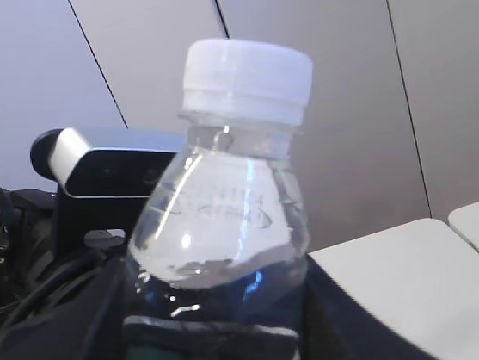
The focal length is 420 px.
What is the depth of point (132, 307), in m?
0.092
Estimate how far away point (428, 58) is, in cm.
117.1
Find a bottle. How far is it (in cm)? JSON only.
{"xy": [216, 266], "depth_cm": 8.8}
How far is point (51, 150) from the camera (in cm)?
18.7
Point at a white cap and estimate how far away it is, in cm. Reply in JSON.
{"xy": [250, 80], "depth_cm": 9.3}
